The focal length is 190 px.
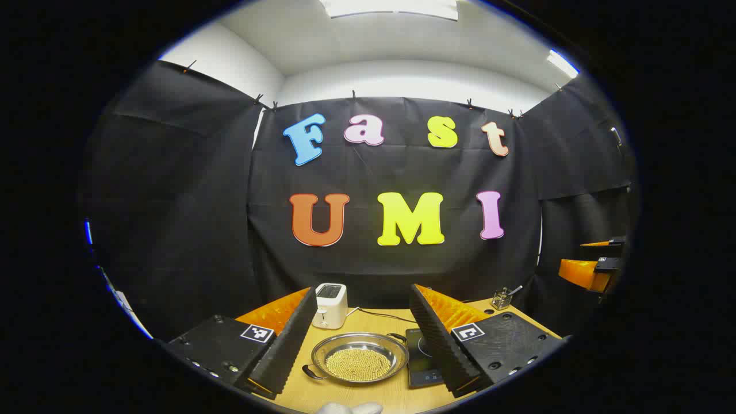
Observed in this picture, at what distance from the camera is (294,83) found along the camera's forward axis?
1207mm

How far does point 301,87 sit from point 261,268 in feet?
5.371

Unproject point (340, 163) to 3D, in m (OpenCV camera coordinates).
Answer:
(-0.140, -0.276, 0.902)

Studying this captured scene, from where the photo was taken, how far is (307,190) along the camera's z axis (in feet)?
2.909

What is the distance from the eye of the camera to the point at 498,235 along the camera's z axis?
793mm

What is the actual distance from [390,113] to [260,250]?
1141 mm

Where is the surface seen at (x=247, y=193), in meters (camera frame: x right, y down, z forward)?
(-0.680, -0.111, 0.882)

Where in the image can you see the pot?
[359,359]

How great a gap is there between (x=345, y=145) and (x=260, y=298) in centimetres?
109.9

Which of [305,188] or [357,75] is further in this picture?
[357,75]

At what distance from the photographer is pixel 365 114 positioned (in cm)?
93.4

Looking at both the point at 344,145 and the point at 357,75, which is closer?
the point at 344,145

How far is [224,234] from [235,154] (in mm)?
536

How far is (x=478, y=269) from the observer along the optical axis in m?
0.807

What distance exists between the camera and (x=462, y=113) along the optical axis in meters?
0.939

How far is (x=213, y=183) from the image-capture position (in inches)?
29.26

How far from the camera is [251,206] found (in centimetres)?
87.3
